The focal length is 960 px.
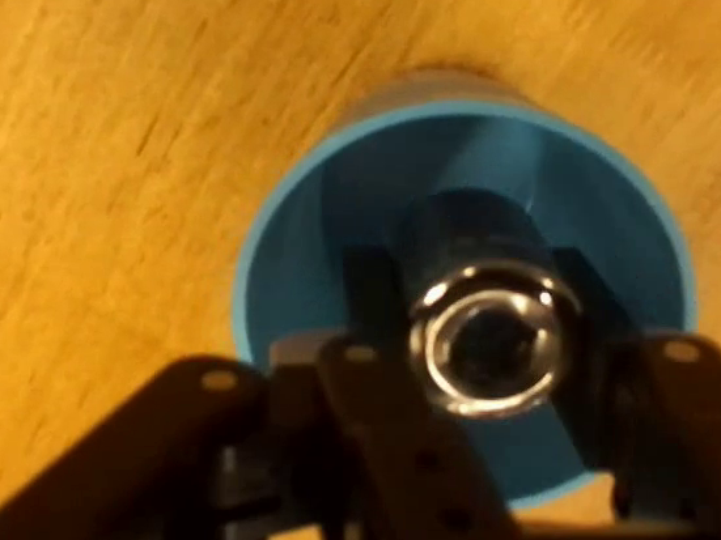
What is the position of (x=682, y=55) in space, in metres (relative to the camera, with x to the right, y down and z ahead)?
(0.075, -0.050, 0.227)

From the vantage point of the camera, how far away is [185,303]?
0.849 feet

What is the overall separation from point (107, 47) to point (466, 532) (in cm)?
17.9

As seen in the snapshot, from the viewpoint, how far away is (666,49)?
0.742 ft

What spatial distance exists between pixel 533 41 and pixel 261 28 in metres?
0.07

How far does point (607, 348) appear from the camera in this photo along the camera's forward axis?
0.456 feet

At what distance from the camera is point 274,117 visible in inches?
9.34

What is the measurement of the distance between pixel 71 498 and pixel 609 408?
0.258 feet

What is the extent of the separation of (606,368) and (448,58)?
0.365 feet

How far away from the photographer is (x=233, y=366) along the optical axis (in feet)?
0.40

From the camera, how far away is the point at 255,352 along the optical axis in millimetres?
175

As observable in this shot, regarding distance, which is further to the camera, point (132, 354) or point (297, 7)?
point (132, 354)

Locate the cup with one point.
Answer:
(603, 220)

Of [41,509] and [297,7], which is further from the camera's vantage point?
[297,7]

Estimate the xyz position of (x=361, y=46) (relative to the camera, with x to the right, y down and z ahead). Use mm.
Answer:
(0, -54, 229)

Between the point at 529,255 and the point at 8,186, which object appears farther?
the point at 8,186

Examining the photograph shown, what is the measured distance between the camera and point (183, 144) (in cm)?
24.1

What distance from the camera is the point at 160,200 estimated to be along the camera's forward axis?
0.25m
